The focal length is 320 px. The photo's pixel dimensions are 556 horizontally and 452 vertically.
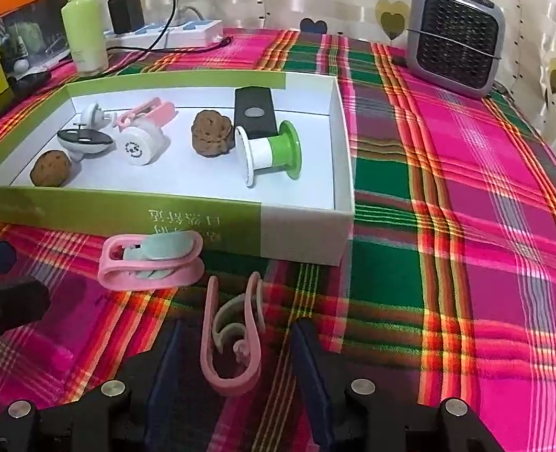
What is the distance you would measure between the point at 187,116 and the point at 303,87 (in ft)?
0.307

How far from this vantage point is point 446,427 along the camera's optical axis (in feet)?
0.197

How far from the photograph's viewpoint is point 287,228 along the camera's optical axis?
0.442 feet

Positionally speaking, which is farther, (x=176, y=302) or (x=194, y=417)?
(x=176, y=302)

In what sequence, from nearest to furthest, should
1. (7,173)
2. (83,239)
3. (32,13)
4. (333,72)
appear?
(83,239)
(7,173)
(333,72)
(32,13)

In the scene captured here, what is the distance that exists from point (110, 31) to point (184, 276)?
53.2 centimetres

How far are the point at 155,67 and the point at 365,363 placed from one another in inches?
14.38

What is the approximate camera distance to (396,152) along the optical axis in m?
0.221

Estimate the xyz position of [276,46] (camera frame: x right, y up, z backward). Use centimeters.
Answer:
(0.6, 24.5, -39.3)

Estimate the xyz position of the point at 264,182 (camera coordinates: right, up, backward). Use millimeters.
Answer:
(-8, 26, -188)

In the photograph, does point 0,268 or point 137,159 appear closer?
point 0,268

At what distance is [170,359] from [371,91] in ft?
0.981

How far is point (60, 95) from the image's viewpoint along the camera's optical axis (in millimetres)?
227

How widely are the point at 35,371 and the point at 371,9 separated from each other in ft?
2.038

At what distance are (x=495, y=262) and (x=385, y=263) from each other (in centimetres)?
7.5

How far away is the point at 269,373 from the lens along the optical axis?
11.6cm

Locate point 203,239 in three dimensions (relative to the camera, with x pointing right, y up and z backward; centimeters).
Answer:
(-3.5, -0.6, -14.7)

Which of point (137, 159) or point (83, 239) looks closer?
point (83, 239)

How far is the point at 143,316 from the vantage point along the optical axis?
129 mm

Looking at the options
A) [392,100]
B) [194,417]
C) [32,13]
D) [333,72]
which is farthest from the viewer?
[32,13]

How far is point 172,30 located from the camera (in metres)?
0.387

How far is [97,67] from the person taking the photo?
33.9 centimetres

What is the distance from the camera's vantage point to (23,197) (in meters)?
0.137
